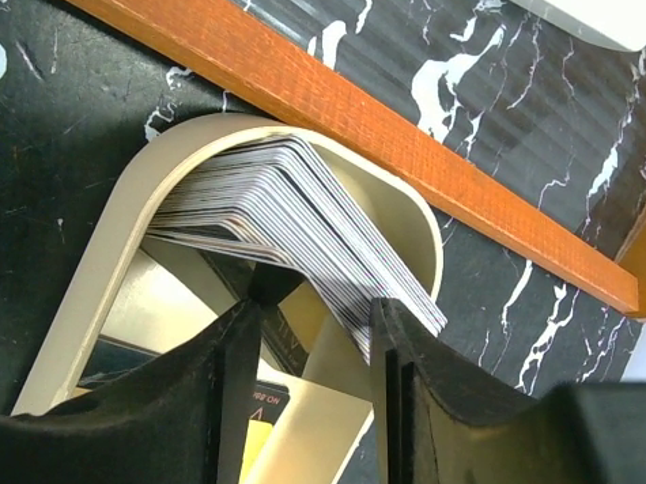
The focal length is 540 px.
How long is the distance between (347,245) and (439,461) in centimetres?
8.3

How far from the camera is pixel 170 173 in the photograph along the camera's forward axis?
0.130m

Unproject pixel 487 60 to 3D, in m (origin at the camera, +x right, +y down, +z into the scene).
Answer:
(0.066, -0.072, 0.210)

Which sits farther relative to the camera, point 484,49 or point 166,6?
point 484,49

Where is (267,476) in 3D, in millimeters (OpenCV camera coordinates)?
(-22, 93, 211)

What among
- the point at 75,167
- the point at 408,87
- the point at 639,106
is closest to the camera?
the point at 75,167

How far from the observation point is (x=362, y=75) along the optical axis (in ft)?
0.611

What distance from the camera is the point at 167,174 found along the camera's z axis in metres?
0.130

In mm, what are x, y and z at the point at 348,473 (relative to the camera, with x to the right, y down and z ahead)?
(13, 112, 257)

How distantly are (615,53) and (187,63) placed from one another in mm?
208

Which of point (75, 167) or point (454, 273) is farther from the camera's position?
point (454, 273)

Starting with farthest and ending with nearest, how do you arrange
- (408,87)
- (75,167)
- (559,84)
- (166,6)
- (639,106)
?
(639,106)
(559,84)
(408,87)
(75,167)
(166,6)

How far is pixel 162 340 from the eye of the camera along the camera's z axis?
0.180 metres

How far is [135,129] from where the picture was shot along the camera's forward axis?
0.158m

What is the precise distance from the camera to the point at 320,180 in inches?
5.46

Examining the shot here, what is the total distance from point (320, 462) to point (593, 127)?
201 mm

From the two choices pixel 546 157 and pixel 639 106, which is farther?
pixel 639 106

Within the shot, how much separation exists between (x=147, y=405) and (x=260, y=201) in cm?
7.2

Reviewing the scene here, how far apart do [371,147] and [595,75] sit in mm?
144

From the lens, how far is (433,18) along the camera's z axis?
7.56 inches

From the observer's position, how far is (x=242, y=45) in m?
0.140

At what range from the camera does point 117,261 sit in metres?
0.133

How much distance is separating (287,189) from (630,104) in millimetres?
216
